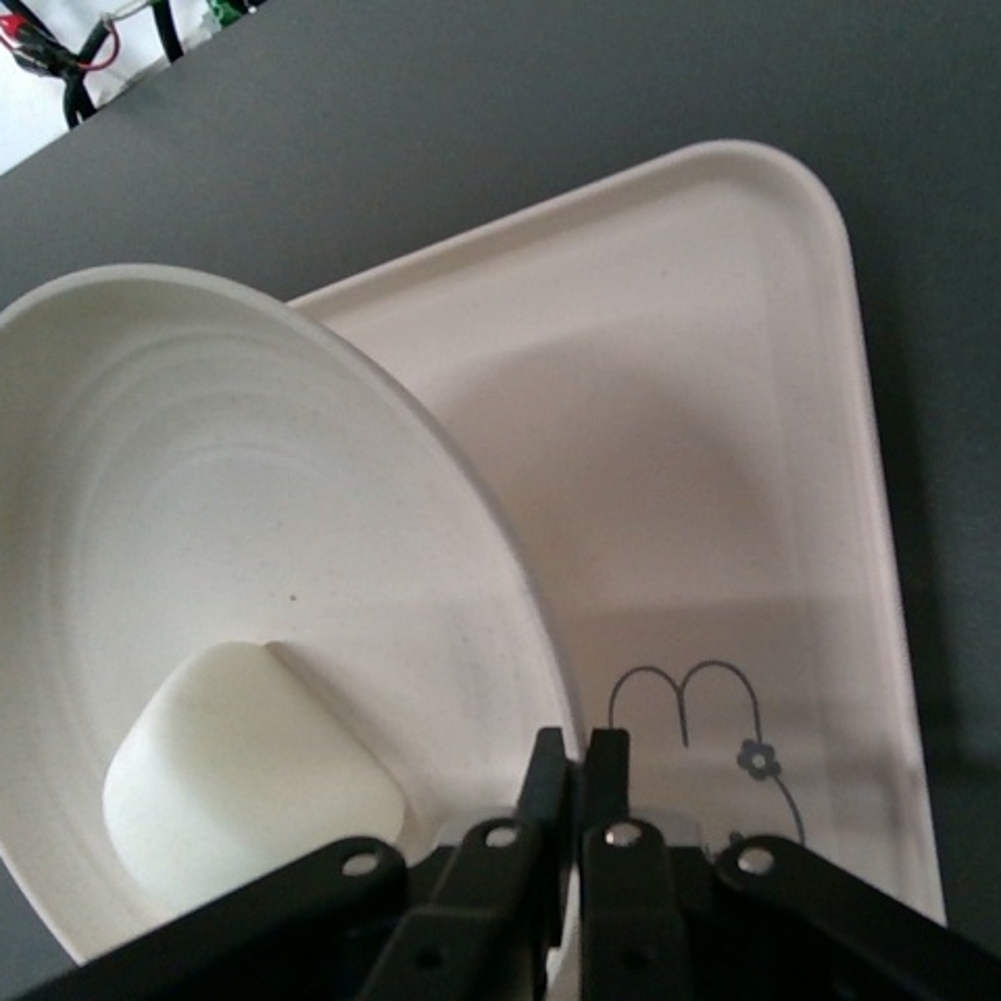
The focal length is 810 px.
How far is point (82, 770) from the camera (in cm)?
21.1
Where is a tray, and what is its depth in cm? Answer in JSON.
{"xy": [739, 355], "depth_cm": 19.7}
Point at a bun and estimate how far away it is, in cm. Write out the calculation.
Pixel: (249, 783)
Opposite edges: (102, 813), (347, 730)
Size in pixels = √((347 − 102)² + (813 − 730)²) = 259 px
True size ≈ 6.4 cm
Distance from the camera = focal length × true size ÷ size in pixels = 810 × 6.4 ÷ 259 = 20.0 cm
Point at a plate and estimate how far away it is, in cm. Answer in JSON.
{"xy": [199, 461], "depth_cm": 18.2}
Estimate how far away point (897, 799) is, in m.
0.176
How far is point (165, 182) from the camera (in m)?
0.315
